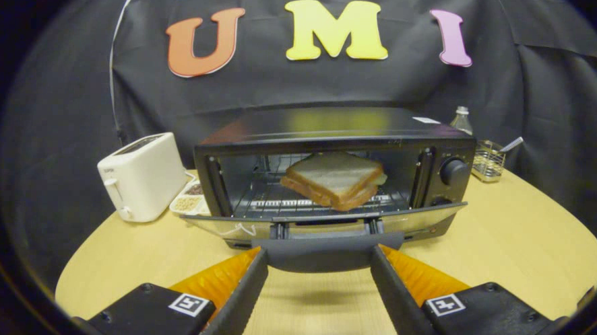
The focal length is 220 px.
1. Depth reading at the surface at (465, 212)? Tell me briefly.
Maybe 30.5cm.
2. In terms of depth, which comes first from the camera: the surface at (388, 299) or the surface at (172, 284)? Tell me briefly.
The surface at (388, 299) is closer.
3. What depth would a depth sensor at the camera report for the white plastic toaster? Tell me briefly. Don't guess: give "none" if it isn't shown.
Roughly 33.9cm from the viewpoint.
